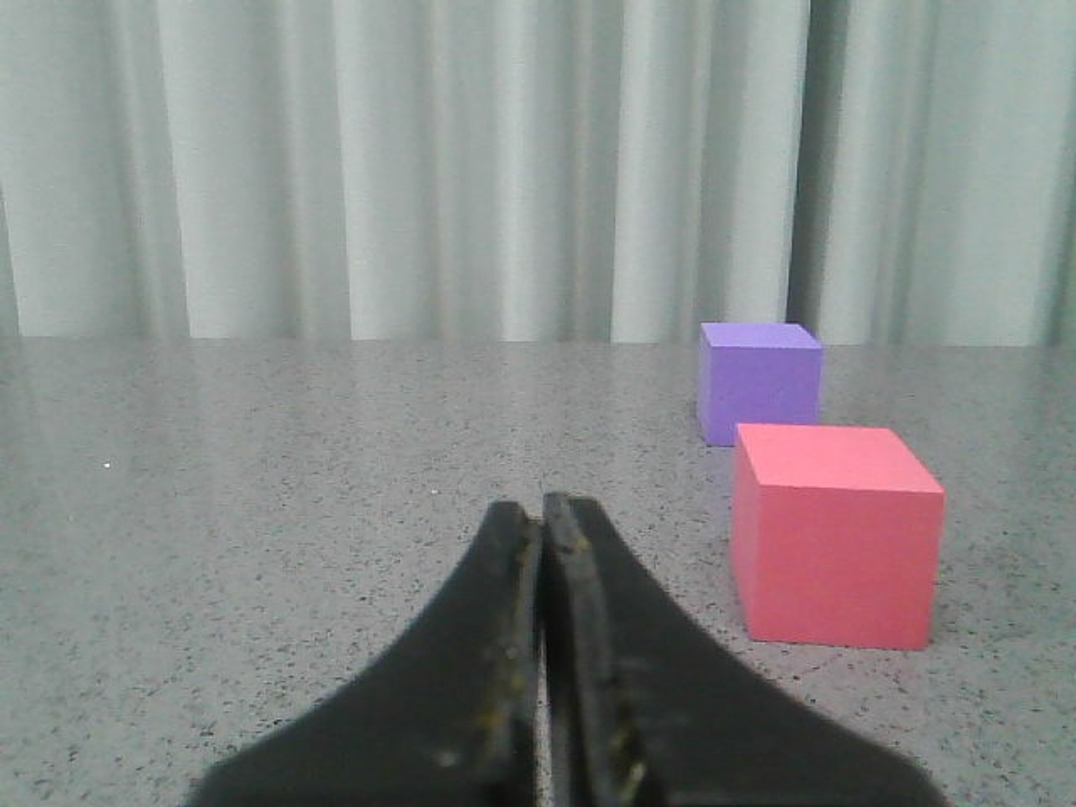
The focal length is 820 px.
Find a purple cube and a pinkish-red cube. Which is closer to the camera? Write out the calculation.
Purple cube: at (760, 369), depth ~ 46.7 cm
Pinkish-red cube: at (838, 511), depth ~ 28.0 cm
Depths: 28.0 < 46.7
Closer to the camera: pinkish-red cube
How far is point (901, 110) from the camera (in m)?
0.679
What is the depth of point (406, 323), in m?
0.748
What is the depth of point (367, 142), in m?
0.693
